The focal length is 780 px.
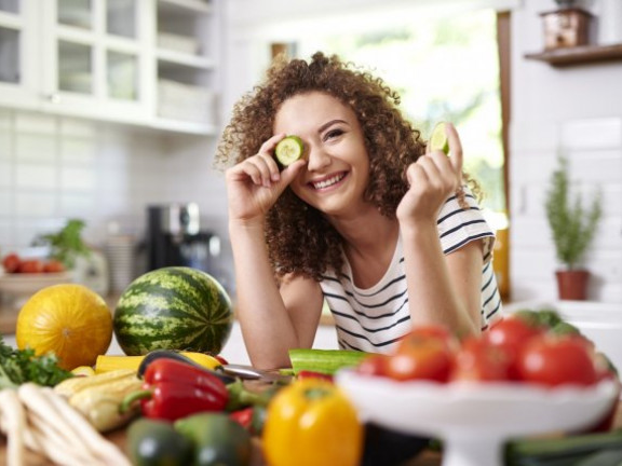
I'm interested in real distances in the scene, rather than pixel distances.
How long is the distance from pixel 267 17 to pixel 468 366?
3.58m

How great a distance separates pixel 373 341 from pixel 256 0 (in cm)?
265

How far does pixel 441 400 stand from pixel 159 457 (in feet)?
1.12

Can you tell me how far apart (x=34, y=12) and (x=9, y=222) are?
950mm

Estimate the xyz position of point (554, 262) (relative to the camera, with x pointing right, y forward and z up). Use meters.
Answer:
(1.03, 3.31, -0.13)

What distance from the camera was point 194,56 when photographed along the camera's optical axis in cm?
405

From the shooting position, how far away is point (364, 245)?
1951 mm

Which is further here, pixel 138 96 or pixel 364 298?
pixel 138 96

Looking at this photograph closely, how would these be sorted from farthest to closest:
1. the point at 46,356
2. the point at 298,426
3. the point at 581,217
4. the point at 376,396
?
the point at 581,217 > the point at 46,356 > the point at 298,426 > the point at 376,396

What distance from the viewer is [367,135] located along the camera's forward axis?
6.11 feet

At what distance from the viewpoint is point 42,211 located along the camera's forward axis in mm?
3686

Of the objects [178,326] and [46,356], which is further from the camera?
[178,326]

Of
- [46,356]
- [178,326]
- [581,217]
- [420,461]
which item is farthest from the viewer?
[581,217]

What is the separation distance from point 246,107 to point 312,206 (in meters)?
0.31

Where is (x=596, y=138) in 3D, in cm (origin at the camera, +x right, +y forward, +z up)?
(117, 320, 39)

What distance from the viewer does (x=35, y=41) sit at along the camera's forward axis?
10.6 ft

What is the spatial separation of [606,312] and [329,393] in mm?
2534

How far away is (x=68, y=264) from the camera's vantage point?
11.3 ft

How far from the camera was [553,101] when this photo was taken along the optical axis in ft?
10.8

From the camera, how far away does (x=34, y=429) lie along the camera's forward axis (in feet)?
3.30

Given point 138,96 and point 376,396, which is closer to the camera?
point 376,396

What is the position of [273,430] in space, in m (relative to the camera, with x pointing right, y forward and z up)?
(-0.04, 0.79, -0.20)

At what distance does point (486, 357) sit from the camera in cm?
66
